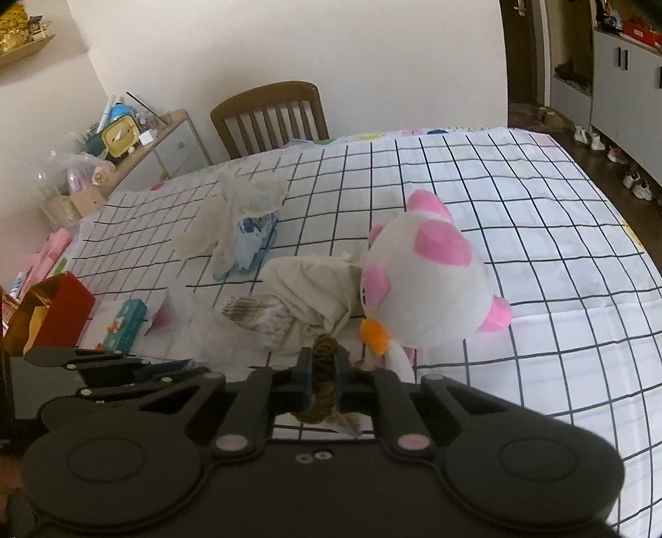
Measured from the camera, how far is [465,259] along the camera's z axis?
15.3 cm

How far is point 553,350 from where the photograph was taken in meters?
0.178

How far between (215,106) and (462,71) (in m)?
0.935

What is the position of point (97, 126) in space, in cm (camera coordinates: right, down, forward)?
(-91.5, -63.2, 86.6)

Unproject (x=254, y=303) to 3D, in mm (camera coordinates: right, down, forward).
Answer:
(-57, 17, 247)

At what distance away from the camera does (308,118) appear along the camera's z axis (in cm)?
97.7

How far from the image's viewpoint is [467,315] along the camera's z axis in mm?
162

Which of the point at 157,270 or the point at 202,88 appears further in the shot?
the point at 202,88

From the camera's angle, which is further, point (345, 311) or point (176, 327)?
point (176, 327)

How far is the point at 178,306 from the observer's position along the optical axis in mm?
312

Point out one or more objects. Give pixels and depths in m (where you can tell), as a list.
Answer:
- red box [62,306]: 0.312 m
- brown woven ring [323,346]
- cluttered sideboard [137,145]: 0.940 m

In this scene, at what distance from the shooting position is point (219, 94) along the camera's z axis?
3.266 ft

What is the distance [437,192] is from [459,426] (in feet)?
1.048

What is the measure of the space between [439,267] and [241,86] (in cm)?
116.9

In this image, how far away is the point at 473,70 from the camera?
84.8 cm

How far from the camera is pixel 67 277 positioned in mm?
329

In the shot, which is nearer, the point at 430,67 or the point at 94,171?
the point at 94,171

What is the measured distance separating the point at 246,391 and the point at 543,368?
20.4 cm
